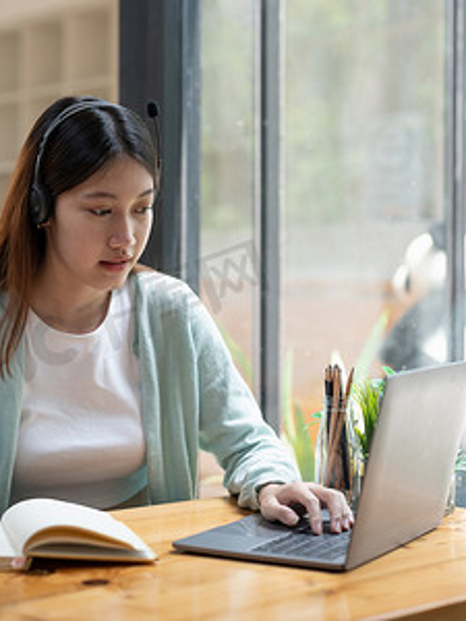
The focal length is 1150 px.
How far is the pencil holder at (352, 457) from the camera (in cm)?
173.7
